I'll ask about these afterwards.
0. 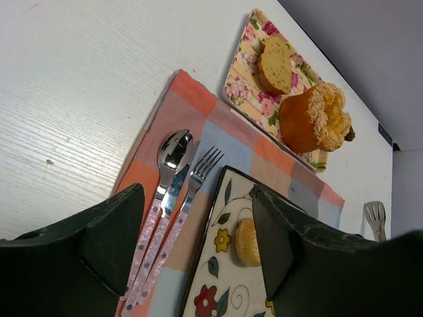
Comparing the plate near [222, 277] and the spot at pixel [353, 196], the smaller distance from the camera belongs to the plate near [222, 277].
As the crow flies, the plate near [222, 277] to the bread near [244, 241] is 5.8 cm.
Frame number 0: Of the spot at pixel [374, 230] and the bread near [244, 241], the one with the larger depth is the spot at pixel [374, 230].
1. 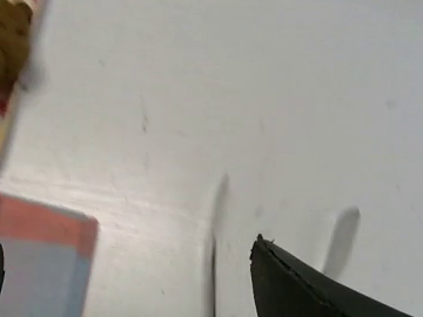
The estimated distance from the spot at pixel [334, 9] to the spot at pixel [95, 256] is 33.2 cm.
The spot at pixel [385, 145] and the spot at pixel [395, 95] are 5.2 cm apart.
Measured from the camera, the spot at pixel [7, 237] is 35.6 cm away.
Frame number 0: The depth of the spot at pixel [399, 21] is 53.8 cm.
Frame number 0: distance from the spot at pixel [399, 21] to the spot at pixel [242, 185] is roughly 49.9 cm
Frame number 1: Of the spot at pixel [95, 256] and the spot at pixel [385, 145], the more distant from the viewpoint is the spot at pixel [385, 145].
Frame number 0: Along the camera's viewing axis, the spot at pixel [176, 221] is 32.6 cm out.
